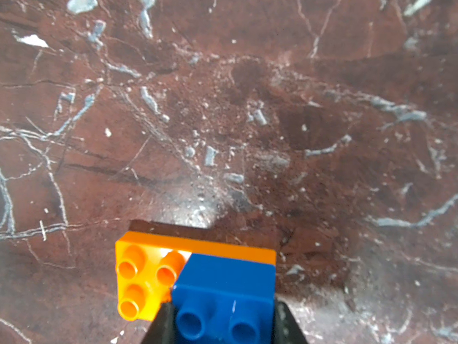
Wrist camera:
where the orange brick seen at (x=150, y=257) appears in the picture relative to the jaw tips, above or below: above
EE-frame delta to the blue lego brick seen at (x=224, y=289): 0.0 cm to the right, 1.2 cm up, 0.0 cm back
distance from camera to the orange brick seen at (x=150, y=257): 11.4 cm
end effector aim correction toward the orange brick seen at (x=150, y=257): 2.9 cm to the left, 0.2 cm up
